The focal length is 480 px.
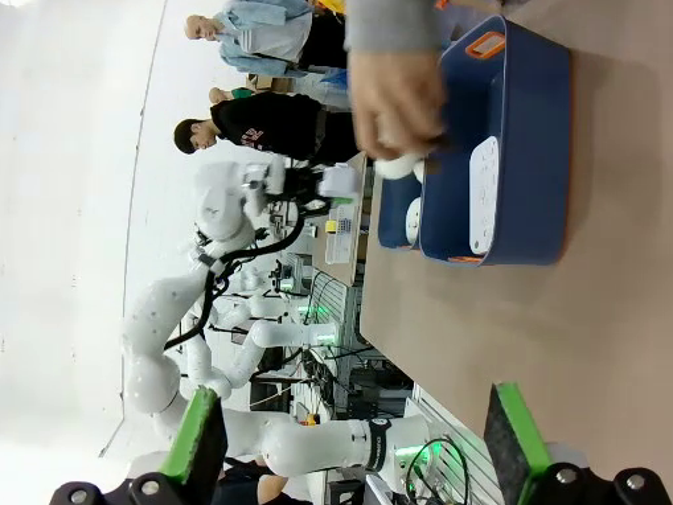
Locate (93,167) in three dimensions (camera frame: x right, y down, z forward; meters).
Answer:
(-2.654, -0.948, 4.719)

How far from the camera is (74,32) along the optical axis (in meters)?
4.524

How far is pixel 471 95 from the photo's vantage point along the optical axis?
0.633 m

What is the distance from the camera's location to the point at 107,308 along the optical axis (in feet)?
15.901

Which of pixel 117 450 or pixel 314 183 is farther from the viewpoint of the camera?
pixel 117 450

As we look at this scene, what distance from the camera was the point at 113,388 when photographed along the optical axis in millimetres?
4861

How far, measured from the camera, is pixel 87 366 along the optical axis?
4774 mm

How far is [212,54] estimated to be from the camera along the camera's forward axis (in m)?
4.987

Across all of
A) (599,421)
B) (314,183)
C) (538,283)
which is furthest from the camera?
(314,183)

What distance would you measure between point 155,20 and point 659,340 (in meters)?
5.744

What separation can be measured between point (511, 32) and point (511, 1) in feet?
6.880

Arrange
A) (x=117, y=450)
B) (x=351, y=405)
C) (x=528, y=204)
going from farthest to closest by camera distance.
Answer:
(x=117, y=450) > (x=351, y=405) > (x=528, y=204)

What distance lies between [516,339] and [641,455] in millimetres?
236

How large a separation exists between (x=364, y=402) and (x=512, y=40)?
2.403 m

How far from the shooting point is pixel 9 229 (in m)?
4.447

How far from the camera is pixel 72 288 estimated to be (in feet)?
15.448

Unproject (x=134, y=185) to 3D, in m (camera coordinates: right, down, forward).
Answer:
(-2.203, -0.739, 4.877)

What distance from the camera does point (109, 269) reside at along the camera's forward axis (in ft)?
15.855

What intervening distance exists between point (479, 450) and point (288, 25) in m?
2.489

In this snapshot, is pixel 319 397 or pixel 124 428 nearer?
pixel 319 397

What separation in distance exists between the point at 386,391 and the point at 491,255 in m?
2.521

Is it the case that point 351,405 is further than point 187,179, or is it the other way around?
point 187,179

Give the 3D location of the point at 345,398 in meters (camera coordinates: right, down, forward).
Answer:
(0.048, 0.754, 2.394)
